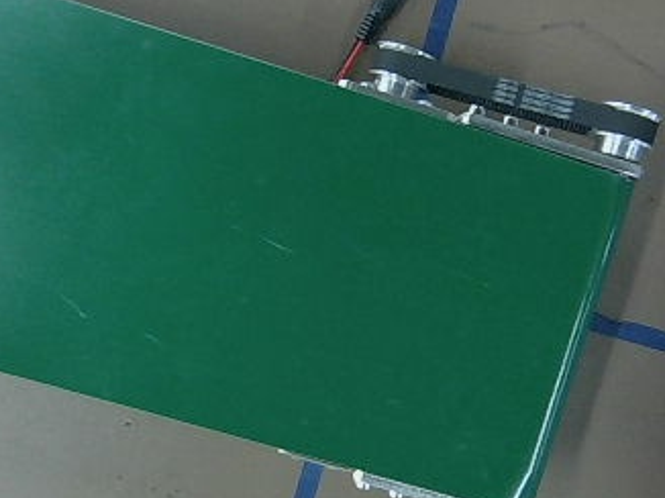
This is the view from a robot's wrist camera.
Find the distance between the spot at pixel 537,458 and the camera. 0.394 m
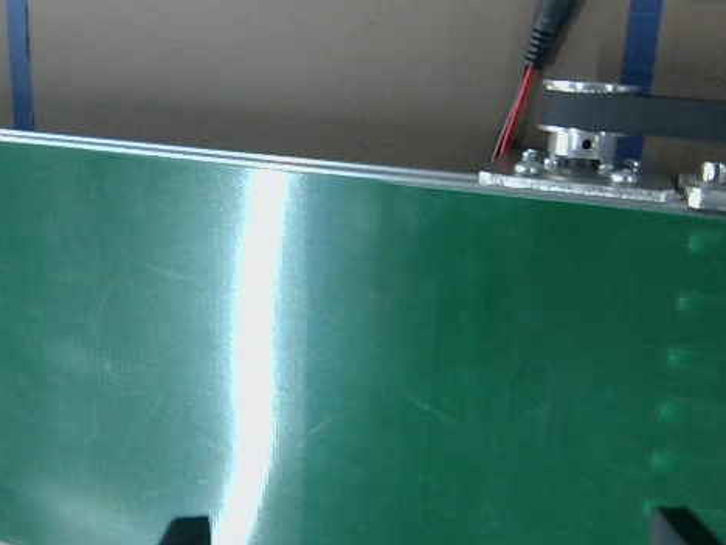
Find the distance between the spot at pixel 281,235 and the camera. 0.212 m
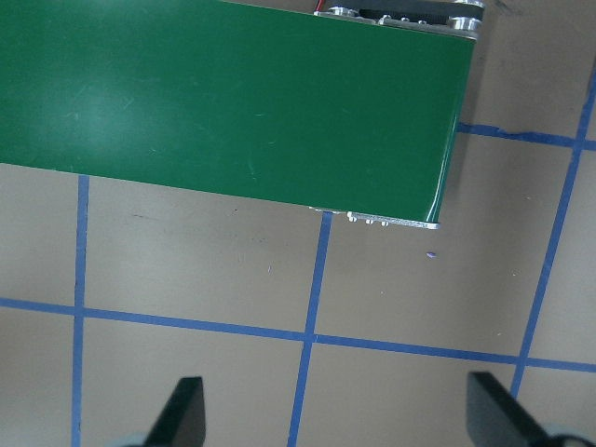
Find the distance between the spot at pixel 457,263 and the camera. 0.451 m
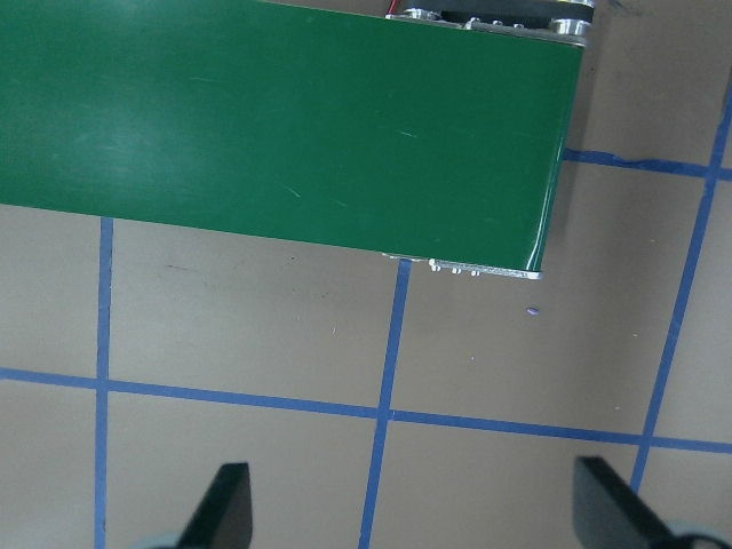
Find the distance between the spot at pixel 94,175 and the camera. 0.352 m
